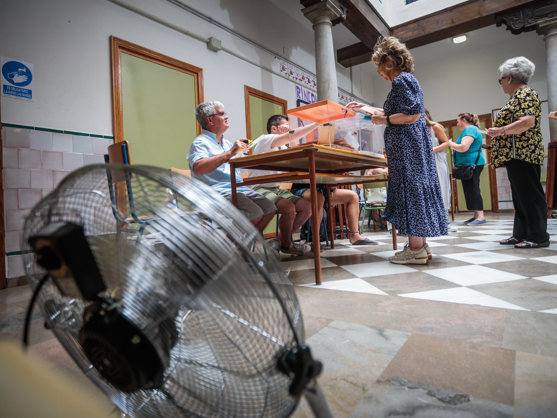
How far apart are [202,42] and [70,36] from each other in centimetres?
141

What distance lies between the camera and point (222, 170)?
2181mm

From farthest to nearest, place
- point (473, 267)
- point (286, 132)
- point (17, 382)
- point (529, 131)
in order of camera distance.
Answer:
point (286, 132) → point (529, 131) → point (473, 267) → point (17, 382)

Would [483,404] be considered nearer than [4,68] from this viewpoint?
Yes

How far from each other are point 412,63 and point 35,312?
2368mm

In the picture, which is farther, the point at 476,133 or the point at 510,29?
the point at 510,29

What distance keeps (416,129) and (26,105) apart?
256 centimetres

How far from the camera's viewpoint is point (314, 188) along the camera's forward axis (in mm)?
1694

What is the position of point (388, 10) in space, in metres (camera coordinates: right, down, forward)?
(1.99, -3.58, 5.96)

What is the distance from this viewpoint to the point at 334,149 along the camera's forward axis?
174 centimetres

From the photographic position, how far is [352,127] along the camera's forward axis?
242cm

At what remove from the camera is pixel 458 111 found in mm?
7169

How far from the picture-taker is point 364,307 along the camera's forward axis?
123cm

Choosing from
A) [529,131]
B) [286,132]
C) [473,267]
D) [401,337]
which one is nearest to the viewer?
[401,337]

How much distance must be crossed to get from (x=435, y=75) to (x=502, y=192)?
2.97 metres

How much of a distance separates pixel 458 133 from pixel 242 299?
8.14 m

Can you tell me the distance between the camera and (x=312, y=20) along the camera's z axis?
4504 millimetres

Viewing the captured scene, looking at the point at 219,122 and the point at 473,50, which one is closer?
the point at 219,122

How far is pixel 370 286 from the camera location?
154 centimetres

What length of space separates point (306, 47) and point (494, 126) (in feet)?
13.0

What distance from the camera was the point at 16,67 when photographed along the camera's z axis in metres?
2.31

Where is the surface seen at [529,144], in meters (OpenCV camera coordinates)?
(1.66, -0.42, 2.15)

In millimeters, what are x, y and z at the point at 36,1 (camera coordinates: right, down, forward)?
(-1710, -1473, 2451)
